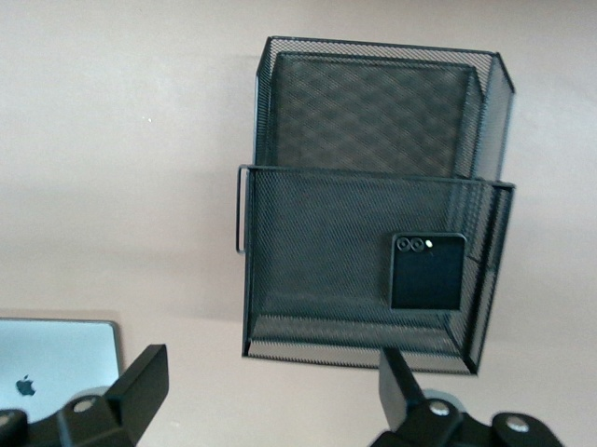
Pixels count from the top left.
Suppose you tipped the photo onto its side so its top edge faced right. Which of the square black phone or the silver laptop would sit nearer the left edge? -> The silver laptop
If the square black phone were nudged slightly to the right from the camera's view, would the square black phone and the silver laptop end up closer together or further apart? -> Further apart
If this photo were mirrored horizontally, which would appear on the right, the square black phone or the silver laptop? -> The silver laptop
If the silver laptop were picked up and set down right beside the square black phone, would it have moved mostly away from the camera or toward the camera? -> Toward the camera
